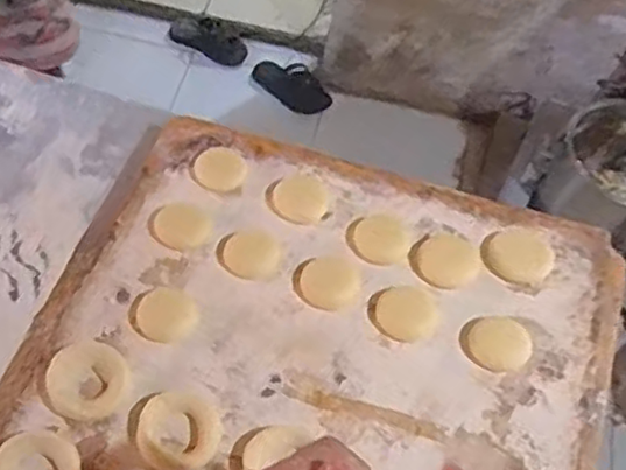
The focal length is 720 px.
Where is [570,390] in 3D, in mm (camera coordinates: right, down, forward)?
(199, 126, 598)

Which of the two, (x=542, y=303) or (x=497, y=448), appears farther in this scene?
(x=542, y=303)

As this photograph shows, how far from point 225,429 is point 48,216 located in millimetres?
284

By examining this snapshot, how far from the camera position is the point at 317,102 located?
2.064 meters

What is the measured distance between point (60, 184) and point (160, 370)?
0.243 meters

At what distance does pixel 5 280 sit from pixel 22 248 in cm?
3.6

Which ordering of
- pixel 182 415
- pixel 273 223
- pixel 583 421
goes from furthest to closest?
pixel 273 223 → pixel 583 421 → pixel 182 415

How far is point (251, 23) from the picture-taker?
7.248ft

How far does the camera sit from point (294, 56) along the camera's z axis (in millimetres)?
2091

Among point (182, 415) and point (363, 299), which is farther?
point (363, 299)

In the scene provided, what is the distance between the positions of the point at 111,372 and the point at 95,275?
0.097m

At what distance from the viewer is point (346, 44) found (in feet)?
6.467

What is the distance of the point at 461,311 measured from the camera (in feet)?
2.047

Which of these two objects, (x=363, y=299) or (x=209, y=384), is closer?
(x=209, y=384)

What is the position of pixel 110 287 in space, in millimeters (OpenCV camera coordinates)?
(-175, 45, 590)

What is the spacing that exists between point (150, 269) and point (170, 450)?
16.4 cm

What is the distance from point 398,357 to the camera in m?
0.593

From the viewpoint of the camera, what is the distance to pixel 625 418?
65.76 inches

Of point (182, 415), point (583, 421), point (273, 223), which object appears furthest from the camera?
point (273, 223)

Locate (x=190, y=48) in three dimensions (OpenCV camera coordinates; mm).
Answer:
(-367, -528, 2101)

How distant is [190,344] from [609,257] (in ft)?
1.236

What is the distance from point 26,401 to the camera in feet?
1.713

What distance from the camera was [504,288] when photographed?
0.641 metres
